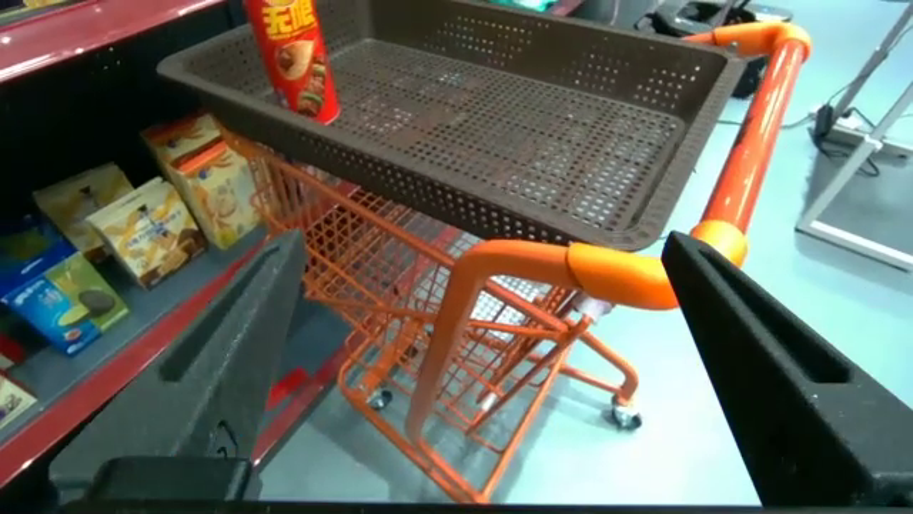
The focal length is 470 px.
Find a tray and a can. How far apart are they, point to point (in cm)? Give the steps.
Tray: pixel (572, 157), depth ≈ 49.1 cm
Can: pixel (293, 57), depth ≈ 45.1 cm
Offset in the image plane ≈ 29.7 cm
Depth offset = 49.1 − 45.1 = 4.0 cm
Distance = √(offset in the image plane² + depth offset²) = √(29.7² + 4.0²) = 30.0 cm
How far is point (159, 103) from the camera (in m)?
0.724
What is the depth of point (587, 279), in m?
0.283
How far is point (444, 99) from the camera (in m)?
0.554
